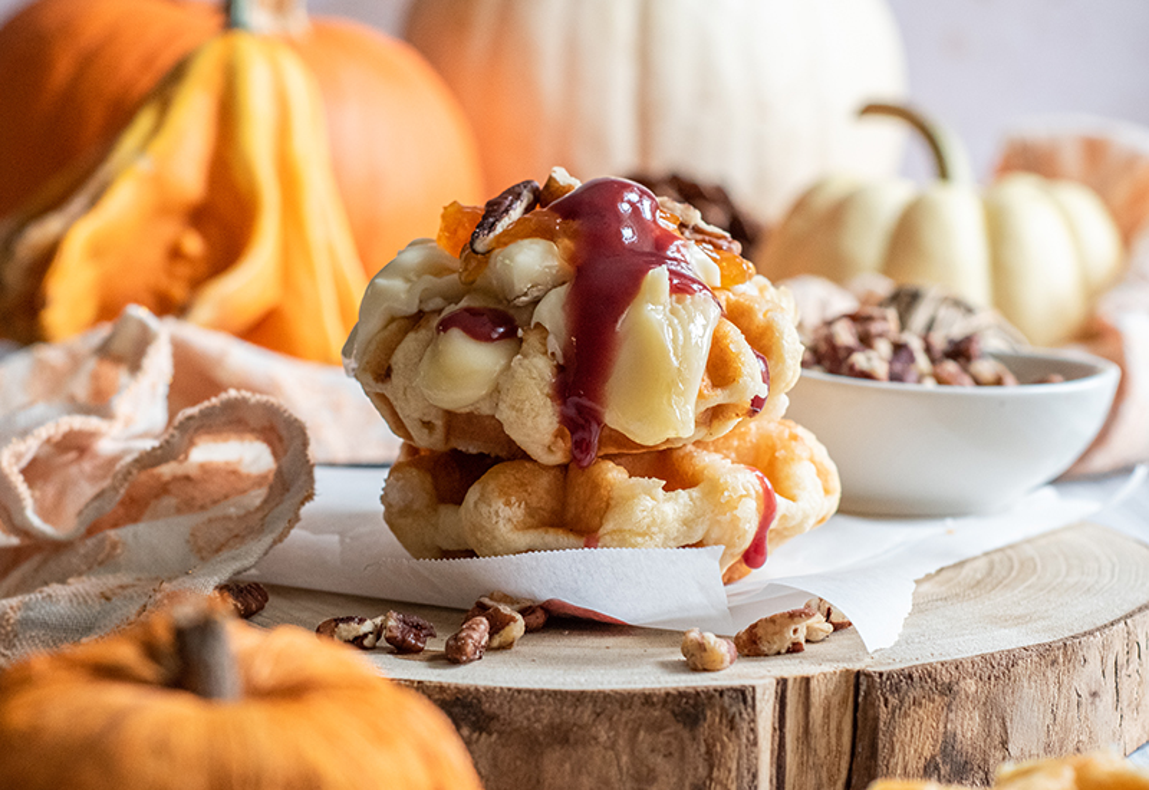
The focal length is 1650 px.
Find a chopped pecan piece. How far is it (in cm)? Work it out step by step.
Position in the image: (776, 634)
Edge pixels: (734, 645), (820, 618)
Apparent span = √((820 − 734)² + (645 − 618)²) = 90 px
Real span ≈ 1.8 cm
Distance from the camera = focal length × real span / apparent span = 1650 × 1.8 / 90 = 33.0 cm
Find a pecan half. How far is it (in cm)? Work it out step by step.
Position in the image: (503, 213)
Edge pixels: (471, 250), (535, 181)
Apparent span = √((535 − 471)² + (250 − 181)²) = 94 px
Real span ≈ 1.9 cm
Distance from the camera = focal length × real span / apparent span = 1650 × 1.9 / 94 = 33.4 cm
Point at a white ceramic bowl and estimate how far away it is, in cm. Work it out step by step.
Position in the image: (955, 433)
Edge pixels: (826, 447), (1108, 412)
Apparent span = √((1108 − 826)² + (447 − 412)²) = 284 px
Real span ≈ 7.3 cm
Distance from the camera = focal length × real span / apparent span = 1650 × 7.3 / 284 = 42.4 cm
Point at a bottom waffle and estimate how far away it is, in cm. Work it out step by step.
Position in the image: (619, 497)
Edge pixels: (387, 510), (839, 489)
Apparent span = √((839 − 387)² + (510 − 489)²) = 452 px
Real span ≈ 9.6 cm
Distance from the camera = focal length × real span / apparent span = 1650 × 9.6 / 452 = 35.0 cm
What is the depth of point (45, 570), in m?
0.37
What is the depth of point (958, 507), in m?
0.43
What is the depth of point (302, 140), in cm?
59.1
